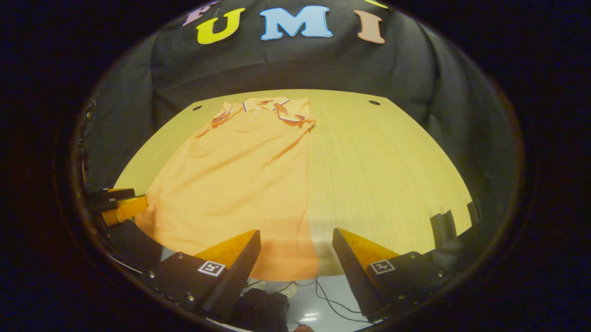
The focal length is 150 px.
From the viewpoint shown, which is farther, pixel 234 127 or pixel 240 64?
pixel 240 64

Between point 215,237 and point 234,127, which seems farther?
point 234,127

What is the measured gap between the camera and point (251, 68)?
1.625 ft

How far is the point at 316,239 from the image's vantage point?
0.156 metres

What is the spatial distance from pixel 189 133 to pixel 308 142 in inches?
12.63

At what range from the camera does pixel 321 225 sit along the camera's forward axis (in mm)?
168

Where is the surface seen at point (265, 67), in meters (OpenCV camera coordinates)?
(-0.137, -0.512, 0.492)

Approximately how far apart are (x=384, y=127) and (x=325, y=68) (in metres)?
0.412

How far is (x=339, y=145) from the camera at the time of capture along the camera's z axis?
0.875ft

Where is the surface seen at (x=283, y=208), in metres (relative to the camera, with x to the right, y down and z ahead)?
(-0.017, 0.056, 0.184)

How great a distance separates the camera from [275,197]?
194mm

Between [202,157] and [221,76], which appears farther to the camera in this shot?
[221,76]

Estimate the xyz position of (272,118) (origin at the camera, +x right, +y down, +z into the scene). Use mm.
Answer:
(-57, -136, 326)

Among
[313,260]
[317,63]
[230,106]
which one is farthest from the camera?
[317,63]

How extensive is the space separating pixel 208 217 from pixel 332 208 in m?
0.172

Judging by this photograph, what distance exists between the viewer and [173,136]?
320 mm

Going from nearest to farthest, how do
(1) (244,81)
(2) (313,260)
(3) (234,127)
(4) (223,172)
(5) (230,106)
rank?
(2) (313,260) → (4) (223,172) → (3) (234,127) → (5) (230,106) → (1) (244,81)

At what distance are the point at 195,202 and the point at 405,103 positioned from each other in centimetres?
89.0

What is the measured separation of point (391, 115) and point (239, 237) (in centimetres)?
51.6

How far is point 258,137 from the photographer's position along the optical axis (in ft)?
0.908

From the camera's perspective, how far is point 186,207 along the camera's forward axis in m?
0.175

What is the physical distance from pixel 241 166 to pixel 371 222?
0.711ft

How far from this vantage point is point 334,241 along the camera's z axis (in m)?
0.137
